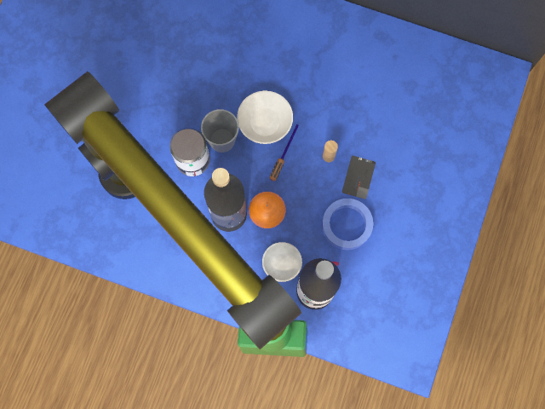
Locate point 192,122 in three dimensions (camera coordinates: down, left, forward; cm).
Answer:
(-17.8, 17.4, 174.1)

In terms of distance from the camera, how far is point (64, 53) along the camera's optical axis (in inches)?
69.93

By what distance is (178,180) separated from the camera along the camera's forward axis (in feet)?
5.613

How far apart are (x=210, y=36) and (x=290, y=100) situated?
9.18 inches

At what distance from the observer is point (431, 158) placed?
1725 mm

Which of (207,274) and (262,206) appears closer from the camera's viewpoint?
(207,274)

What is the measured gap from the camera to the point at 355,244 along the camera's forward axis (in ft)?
5.434

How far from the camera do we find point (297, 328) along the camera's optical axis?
140.6 centimetres

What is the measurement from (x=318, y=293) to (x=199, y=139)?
406 mm

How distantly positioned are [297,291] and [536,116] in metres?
1.159

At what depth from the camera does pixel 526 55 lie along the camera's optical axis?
1766mm

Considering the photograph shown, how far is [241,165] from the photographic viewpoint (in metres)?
1.719

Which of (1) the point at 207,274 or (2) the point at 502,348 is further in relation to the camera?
(2) the point at 502,348

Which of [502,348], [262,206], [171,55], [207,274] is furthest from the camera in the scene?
[502,348]

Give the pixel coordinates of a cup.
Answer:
[220,129]

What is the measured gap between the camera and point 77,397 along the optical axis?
219.9 cm

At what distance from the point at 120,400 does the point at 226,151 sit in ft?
2.845

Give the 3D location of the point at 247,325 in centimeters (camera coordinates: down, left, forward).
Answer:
(18.6, 3.8, 123.3)
